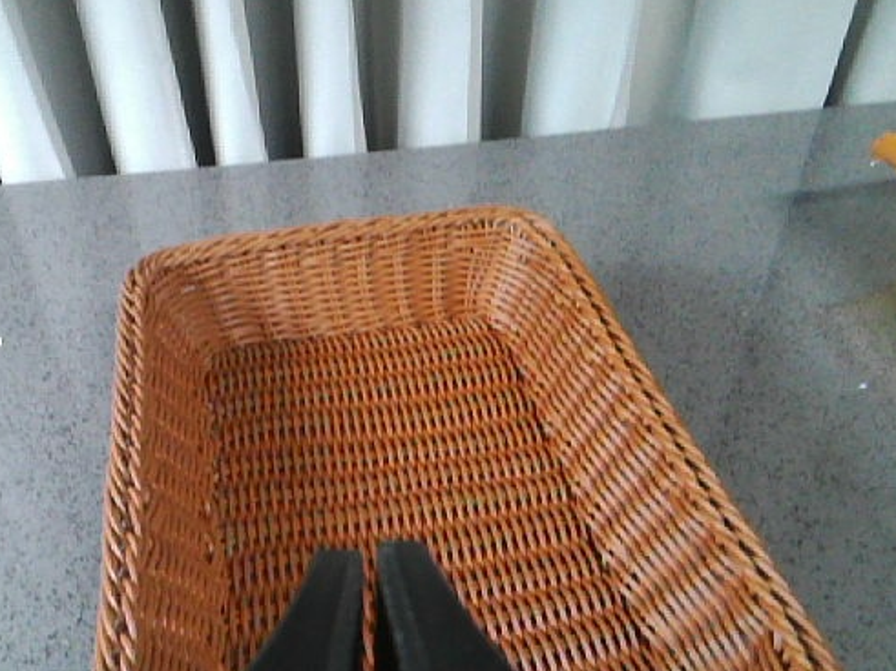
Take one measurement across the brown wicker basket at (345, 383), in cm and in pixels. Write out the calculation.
Actual size ≈ 24.6 cm
Opposite edges: (106, 510), (730, 502)
Size in pixels = √((730 - 106)² + (510 - 502)²) = 624 px
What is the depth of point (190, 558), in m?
0.38
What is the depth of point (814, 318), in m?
0.55
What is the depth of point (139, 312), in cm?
45.4
